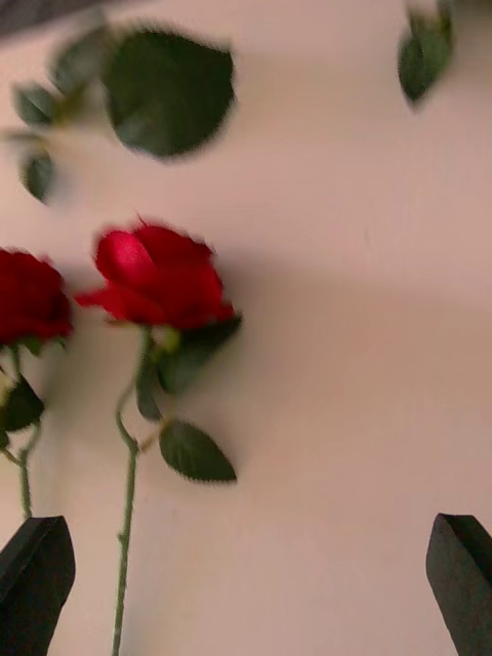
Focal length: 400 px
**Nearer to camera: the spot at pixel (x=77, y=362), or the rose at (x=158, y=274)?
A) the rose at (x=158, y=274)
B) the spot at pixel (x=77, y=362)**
A) the rose at (x=158, y=274)

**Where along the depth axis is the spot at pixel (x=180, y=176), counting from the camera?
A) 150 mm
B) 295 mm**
B) 295 mm

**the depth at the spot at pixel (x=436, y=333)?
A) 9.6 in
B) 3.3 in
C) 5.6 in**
A) 9.6 in

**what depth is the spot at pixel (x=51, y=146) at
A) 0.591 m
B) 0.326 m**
B) 0.326 m

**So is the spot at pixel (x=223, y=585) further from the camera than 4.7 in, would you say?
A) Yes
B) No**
A) Yes

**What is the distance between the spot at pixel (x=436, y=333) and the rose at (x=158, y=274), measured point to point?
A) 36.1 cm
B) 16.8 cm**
B) 16.8 cm

